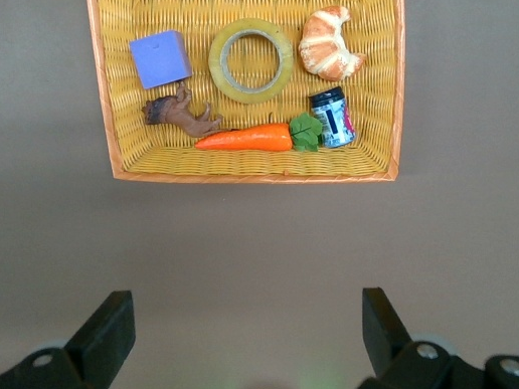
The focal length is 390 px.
Query: Hey, the gripper's getting a bit close to the purple cube seen at (162, 60) — which way should it scoot sideways to line up?
Result: left
Query: is the tape sitting to the left of the fingers? Answer yes or no.
Result: yes
Query: With fingertips that can travel 560 mm in a straight line, would the gripper manage to reach the orange carrot? Answer yes or no.
Result: yes
Query: Image question: is the orange carrot up or down from the purple cube seen at (162, 60)?
Result: down
Query: To get to the tape, must the croissant move right or left in the picture?
Result: left
Query: can you tell me if the orange carrot is down or up from the tape in the picture?
Result: down
